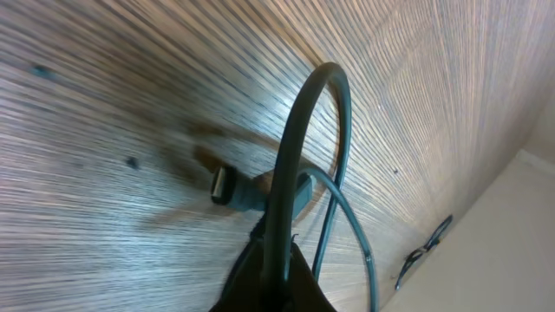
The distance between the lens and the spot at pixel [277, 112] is 122 mm.
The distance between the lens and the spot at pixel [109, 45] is 72 mm.
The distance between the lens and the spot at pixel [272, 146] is 132 mm.
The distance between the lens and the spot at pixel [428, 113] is 227 mm.
